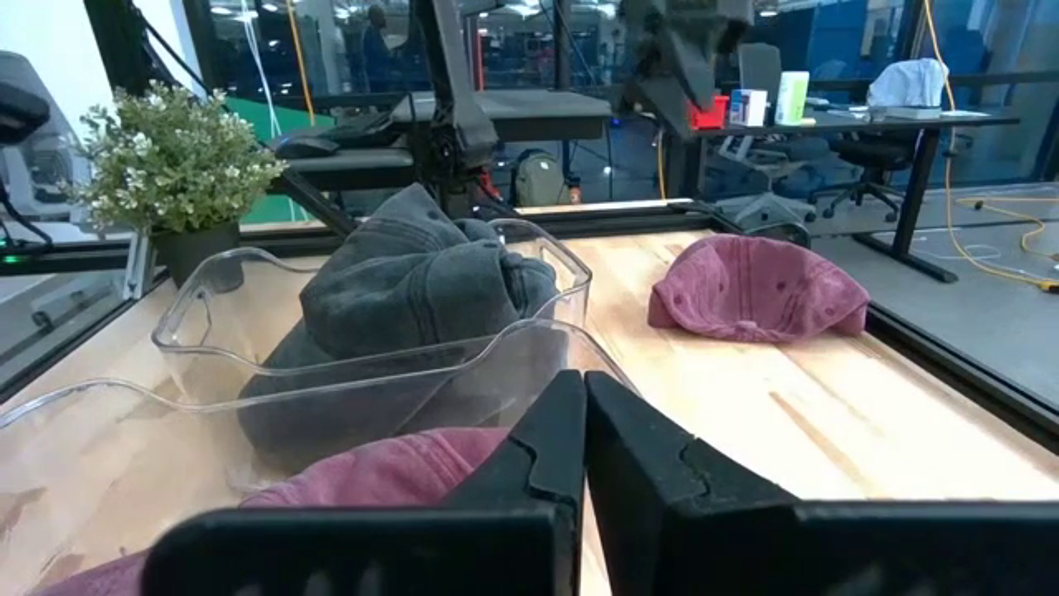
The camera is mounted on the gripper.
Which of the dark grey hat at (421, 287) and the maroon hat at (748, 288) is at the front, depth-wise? the dark grey hat
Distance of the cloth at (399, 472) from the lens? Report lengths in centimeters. around 25.0 cm
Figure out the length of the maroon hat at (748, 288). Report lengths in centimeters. around 17.8 cm
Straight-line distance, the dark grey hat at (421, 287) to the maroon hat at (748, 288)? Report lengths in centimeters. around 33.6 cm
